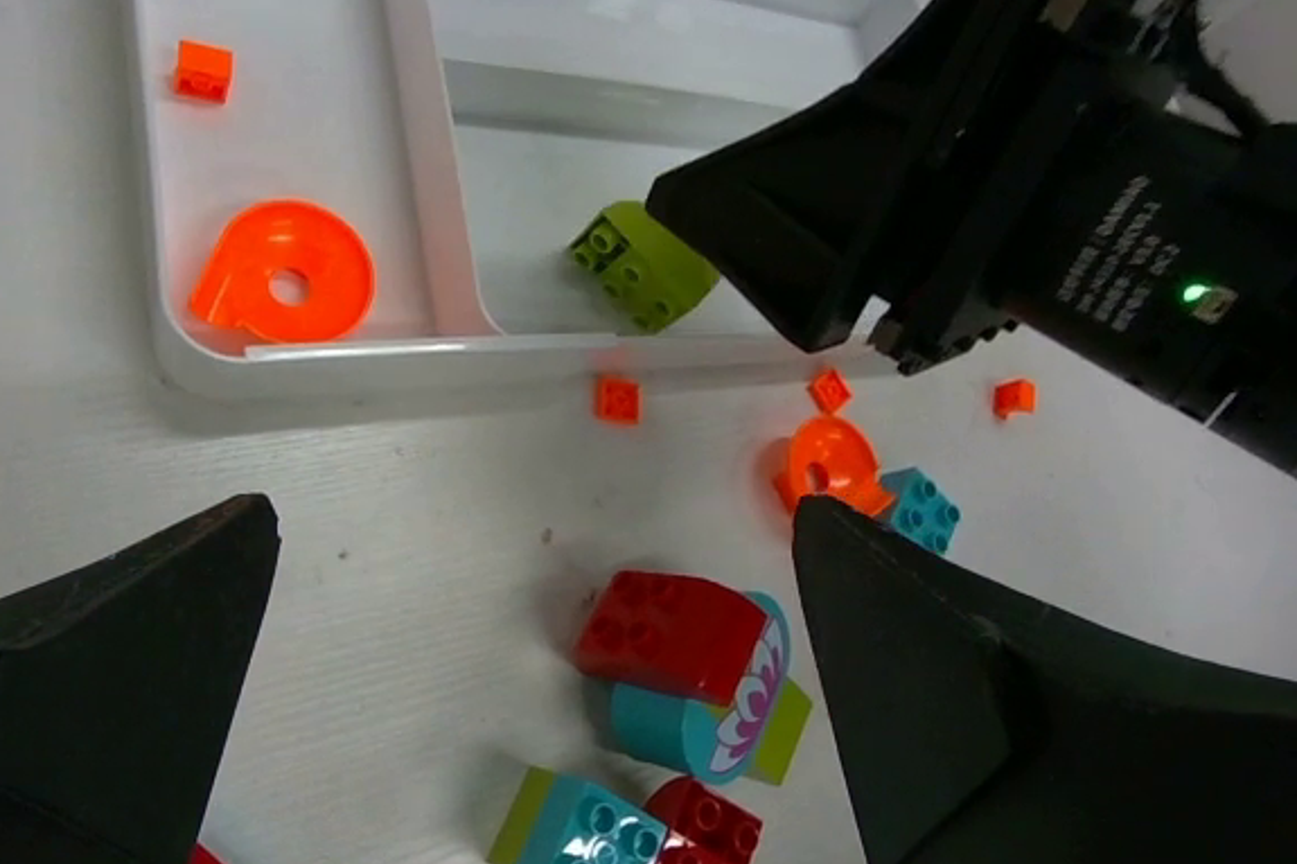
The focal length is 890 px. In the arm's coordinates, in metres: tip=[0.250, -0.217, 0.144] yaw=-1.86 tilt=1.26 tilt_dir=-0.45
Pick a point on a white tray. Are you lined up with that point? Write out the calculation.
White tray: at (567, 43)
Going straight down, the gripper lands at: (353, 605)
Error right in the image ≈ 0.066 m
Error up in the image ≈ 0.227 m
Image right, in the arm's axes = (cos(yaw), sin(yaw)) = (cos(-1.86), sin(-1.86)) = (-0.285, -0.958)
Image up, in the arm's axes = (-sin(yaw), cos(yaw)) = (0.958, -0.285)
Move = error right · image right + error up · image up = 0.066 · (-0.285, -0.958) + 0.227 · (0.958, -0.285) = (0.199, -0.128) m
New position = tip + move = (0.250, -0.217) + (0.199, -0.128) = (0.449, -0.345) m
Length of the move = √(0.199² + (-0.128)²) = 0.237 m
Lined up (within 0.02 m)? 0.237 ≥ 0.02, so no
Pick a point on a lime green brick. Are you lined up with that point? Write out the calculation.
Lime green brick: at (537, 783)
Going straight down, the gripper lands at: (353, 605)
Error right in the image ≈ 0.058 m
Error up in the image ≈ -0.052 m
Image right, in the arm's axes = (cos(yaw), sin(yaw)) = (cos(-1.86), sin(-1.86)) = (-0.285, -0.958)
Image up, in the arm's axes = (-sin(yaw), cos(yaw)) = (0.958, -0.285)
Move = error right · image right + error up · image up = 0.058 · (-0.285, -0.958) + (-0.052) · (0.958, -0.285) = (-0.066, -0.041) m
New position = tip + move = (0.250, -0.217) + (-0.066, -0.041) = (0.184, -0.258) m
Length of the move = √((-0.066)² + (-0.041)²) = 0.078 m
Lined up (within 0.02 m)? 0.078 ≥ 0.02, so no
